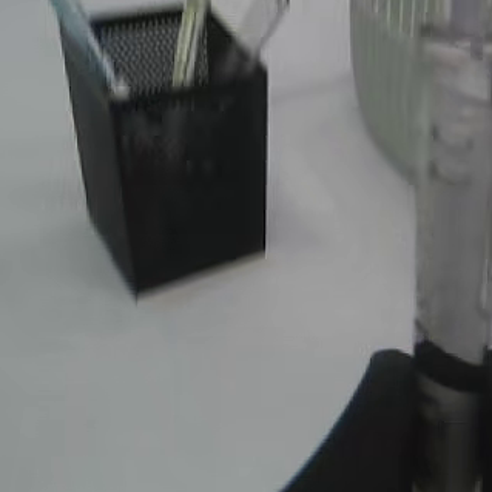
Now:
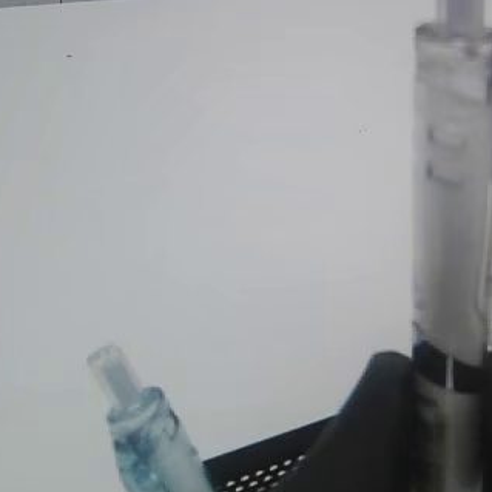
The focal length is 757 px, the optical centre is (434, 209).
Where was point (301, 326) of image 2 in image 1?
hidden
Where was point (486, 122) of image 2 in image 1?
moved
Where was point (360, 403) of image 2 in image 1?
on the gripper
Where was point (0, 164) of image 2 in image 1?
out of view
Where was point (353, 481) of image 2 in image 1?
on the gripper
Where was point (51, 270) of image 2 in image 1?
out of view
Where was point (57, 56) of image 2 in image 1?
out of view
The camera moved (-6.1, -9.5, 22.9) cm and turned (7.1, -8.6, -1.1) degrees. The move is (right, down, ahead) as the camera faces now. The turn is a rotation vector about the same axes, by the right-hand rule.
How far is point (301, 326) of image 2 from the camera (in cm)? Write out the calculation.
Same point in image 1: hidden, so can't triangulate
Estimated depth ≈ 36.0 cm
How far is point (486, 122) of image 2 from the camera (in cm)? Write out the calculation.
Same point in image 1: it moved, so can't triangulate
Estimated depth ≈ 10.0 cm
